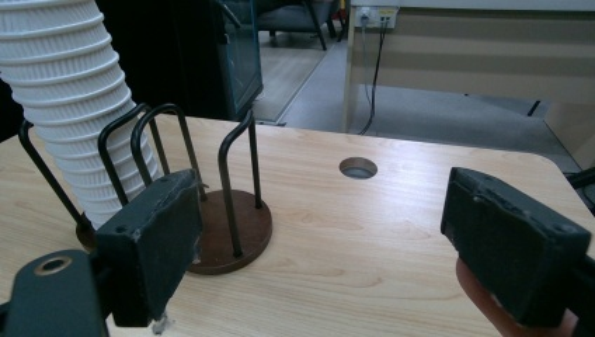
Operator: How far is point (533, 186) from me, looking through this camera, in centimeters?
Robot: 36
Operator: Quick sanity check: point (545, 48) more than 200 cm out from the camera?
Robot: no
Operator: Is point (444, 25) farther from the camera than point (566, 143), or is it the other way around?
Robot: point (566, 143)
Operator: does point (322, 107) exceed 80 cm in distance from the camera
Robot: yes
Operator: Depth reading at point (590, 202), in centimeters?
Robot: 119
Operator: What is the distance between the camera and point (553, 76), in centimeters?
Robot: 125
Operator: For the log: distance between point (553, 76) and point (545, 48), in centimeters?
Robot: 13
